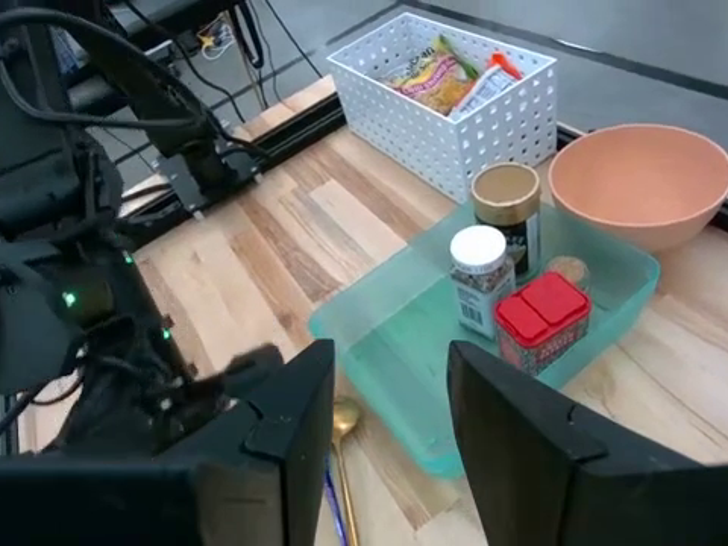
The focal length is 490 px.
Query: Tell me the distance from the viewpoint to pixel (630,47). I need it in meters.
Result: approximately 2.340 m
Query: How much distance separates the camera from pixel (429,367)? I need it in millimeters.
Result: approximately 474 mm
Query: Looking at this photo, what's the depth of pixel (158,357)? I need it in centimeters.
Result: approximately 32.5 cm
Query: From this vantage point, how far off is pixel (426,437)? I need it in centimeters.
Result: approximately 43.1 cm
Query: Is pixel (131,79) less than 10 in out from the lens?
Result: no
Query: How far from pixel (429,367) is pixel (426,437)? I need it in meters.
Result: approximately 0.069 m
